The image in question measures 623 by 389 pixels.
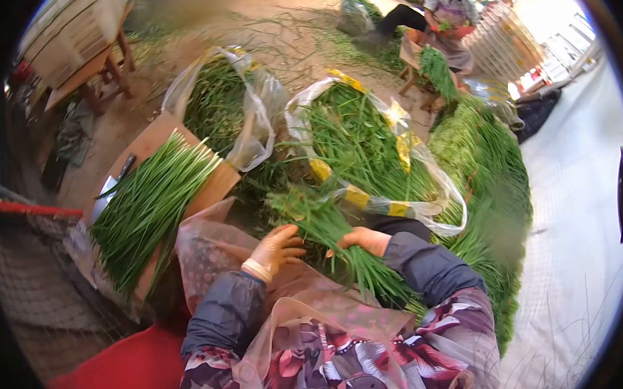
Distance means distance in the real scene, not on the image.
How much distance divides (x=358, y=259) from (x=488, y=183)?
0.917 m

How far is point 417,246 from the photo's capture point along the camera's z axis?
33.8 centimetres

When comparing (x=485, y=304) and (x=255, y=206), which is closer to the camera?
(x=485, y=304)

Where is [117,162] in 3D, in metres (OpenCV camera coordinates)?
(-0.631, -0.107, 0.478)

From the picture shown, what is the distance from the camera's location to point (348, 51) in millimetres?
1238

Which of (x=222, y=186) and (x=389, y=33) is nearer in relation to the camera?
(x=222, y=186)

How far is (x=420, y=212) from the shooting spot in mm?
551

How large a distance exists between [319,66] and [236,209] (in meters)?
0.923

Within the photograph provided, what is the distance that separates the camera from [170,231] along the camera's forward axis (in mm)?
443

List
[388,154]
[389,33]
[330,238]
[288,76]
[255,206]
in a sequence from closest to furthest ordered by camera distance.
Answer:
1. [330,238]
2. [388,154]
3. [255,206]
4. [288,76]
5. [389,33]

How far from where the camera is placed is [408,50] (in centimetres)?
100.6

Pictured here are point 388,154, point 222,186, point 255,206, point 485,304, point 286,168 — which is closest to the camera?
point 485,304

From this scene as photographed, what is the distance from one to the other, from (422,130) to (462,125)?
425mm

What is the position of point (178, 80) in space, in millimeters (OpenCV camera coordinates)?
(-538, -464, 653)

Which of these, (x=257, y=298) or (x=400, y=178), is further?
(x=400, y=178)

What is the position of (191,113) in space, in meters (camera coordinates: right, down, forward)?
(-0.483, -0.326, 0.720)

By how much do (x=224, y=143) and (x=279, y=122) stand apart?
0.861 ft

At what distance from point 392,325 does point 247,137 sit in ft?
2.396

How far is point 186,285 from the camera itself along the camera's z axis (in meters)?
0.350

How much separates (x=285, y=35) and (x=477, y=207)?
1.484 meters

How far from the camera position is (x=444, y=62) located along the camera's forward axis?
101.4 centimetres

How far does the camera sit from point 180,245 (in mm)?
370

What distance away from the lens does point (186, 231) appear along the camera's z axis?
389mm
